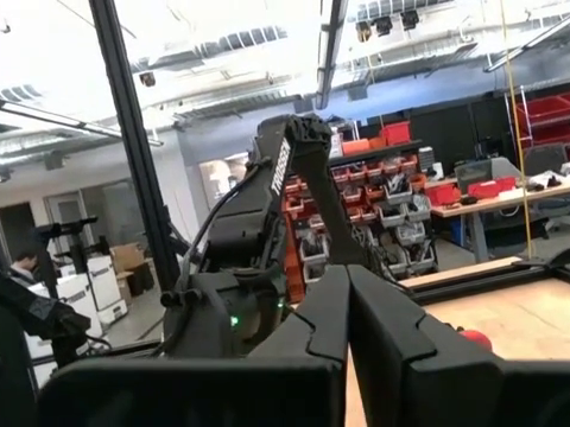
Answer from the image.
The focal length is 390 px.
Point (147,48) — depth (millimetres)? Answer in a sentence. Point (147,48) has a depth from the camera of 3772 millimetres.
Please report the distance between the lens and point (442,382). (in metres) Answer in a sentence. Point (442,382) sits 0.045 metres from the camera.
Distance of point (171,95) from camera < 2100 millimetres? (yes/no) no
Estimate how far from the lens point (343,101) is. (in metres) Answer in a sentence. Looking through the camera, point (343,101) is about 4.713 metres away.
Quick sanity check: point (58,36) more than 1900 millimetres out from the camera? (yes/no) yes
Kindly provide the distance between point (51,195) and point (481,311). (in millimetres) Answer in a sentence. Going straight from point (51,195) to point (481,311) covers 5096 millimetres.
